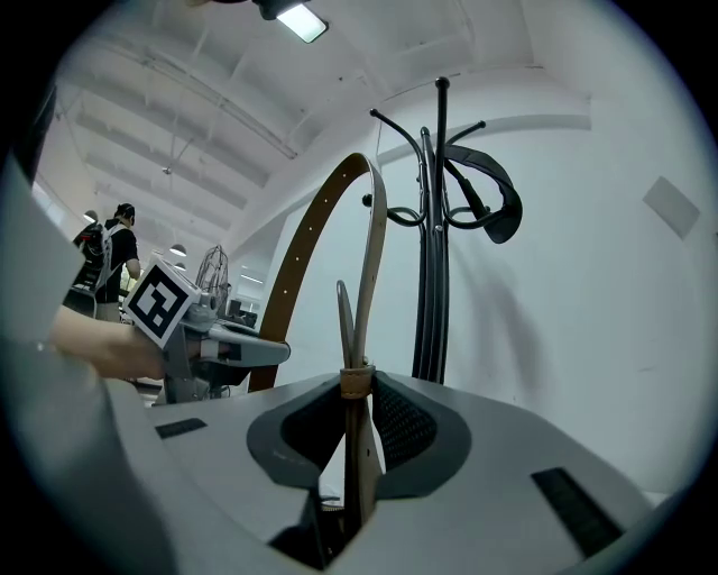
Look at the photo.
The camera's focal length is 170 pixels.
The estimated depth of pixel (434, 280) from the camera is 25 cm.
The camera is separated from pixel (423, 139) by 36 cm.
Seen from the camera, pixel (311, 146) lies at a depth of 185 cm.
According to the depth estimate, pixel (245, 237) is 214 cm from the camera.
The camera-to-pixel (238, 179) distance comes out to 241 cm.
